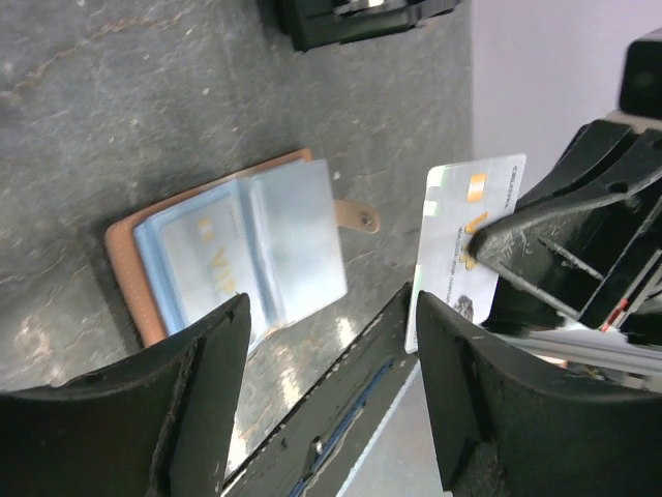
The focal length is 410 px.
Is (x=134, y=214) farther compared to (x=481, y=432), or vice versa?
(x=134, y=214)

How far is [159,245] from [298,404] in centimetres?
17.9

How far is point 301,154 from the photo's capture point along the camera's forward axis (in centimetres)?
27.9

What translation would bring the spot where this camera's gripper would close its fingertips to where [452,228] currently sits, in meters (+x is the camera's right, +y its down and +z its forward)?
(0.049, -0.028, 0.015)

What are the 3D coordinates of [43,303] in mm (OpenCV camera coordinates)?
(-110, 20, 151)

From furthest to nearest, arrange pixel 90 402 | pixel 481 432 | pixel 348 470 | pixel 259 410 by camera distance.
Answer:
1. pixel 348 470
2. pixel 259 410
3. pixel 481 432
4. pixel 90 402

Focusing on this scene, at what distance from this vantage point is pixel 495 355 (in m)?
0.088

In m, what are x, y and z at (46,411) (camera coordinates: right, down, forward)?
(-0.033, 0.018, 0.045)

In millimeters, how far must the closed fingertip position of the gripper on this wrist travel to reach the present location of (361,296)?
231

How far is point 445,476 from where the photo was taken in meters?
0.110

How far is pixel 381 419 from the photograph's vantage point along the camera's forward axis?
43.3cm

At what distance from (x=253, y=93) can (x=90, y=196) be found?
0.115 meters

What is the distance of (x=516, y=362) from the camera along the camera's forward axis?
0.274 ft

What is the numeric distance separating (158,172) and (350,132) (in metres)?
0.187

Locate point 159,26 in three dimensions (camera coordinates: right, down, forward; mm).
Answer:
(-81, -101, 182)

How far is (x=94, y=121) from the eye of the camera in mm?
161

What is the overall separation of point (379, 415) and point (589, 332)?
1.671 feet

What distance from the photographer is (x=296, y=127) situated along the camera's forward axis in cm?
27.5

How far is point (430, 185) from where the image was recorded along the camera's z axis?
14.8 centimetres

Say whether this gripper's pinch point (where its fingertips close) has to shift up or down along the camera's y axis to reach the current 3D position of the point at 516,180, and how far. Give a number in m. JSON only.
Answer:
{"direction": "up", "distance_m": 0.049}

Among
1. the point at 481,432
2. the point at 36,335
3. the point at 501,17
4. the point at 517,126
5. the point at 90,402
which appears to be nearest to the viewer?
the point at 90,402

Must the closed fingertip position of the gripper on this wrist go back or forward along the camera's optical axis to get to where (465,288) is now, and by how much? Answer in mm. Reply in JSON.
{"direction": "forward", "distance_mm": 35}

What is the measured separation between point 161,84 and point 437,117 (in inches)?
16.35

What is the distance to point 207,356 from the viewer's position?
97mm

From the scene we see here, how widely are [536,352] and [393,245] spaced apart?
491 mm

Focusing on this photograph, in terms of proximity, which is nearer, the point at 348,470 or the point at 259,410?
the point at 259,410

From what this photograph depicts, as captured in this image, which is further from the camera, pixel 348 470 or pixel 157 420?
pixel 348 470
